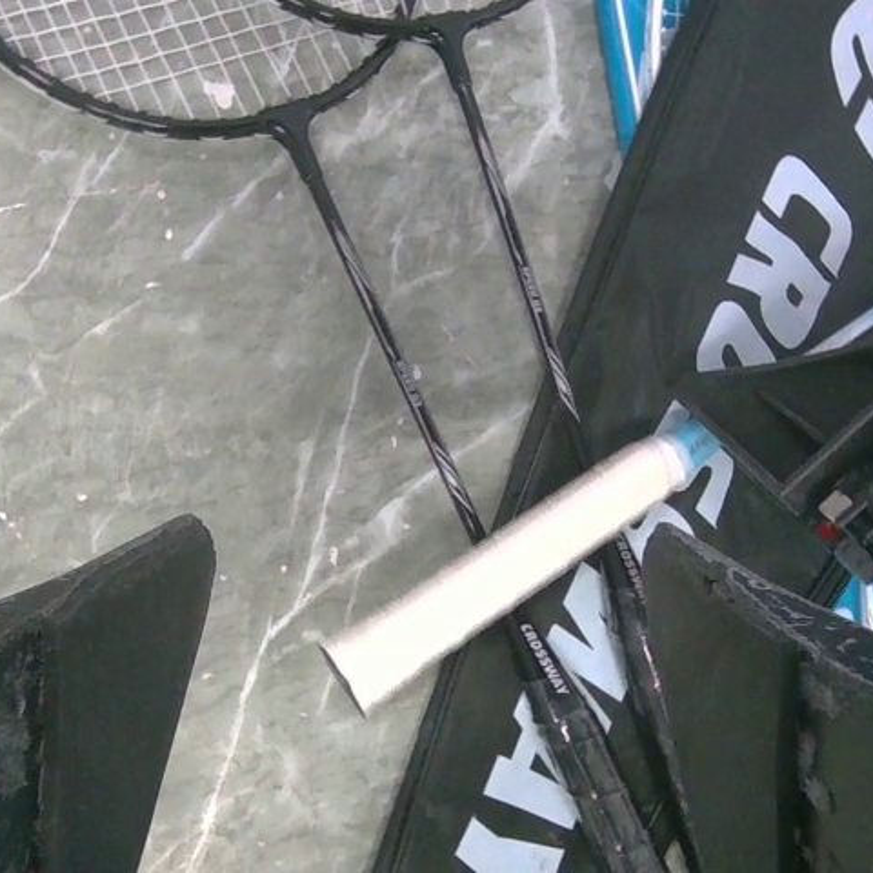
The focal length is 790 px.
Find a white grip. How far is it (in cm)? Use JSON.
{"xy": [433, 619], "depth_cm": 28.8}
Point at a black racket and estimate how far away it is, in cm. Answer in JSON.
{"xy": [204, 68], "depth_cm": 30.7}
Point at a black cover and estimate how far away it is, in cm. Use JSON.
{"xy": [755, 113], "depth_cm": 36.5}
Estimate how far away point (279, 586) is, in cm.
30.8
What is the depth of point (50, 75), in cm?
28.4
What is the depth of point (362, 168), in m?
0.328
